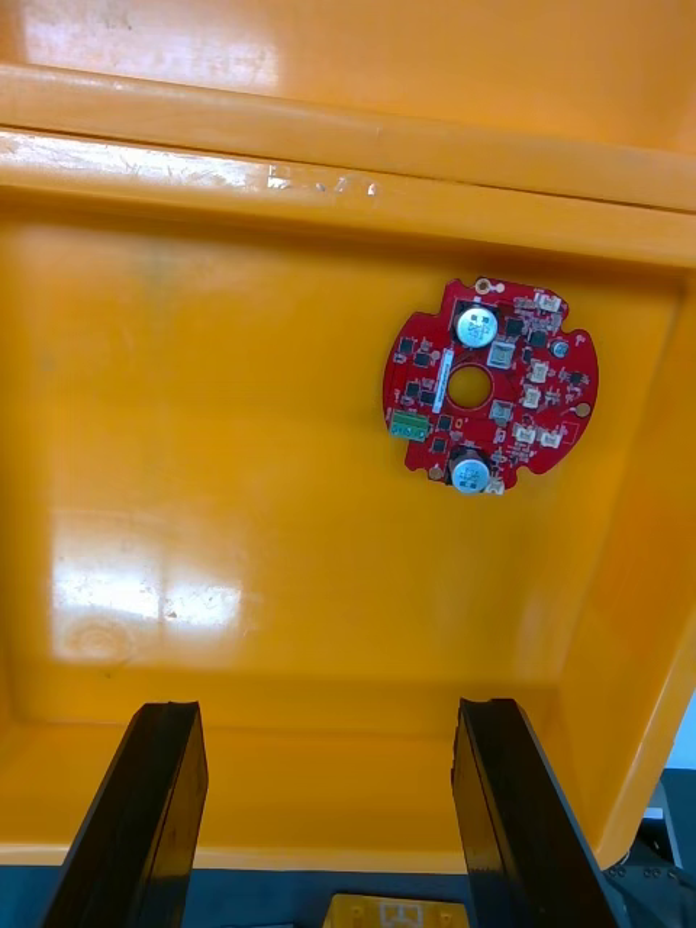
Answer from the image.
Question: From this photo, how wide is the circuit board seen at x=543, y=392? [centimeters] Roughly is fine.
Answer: Around 9 centimeters

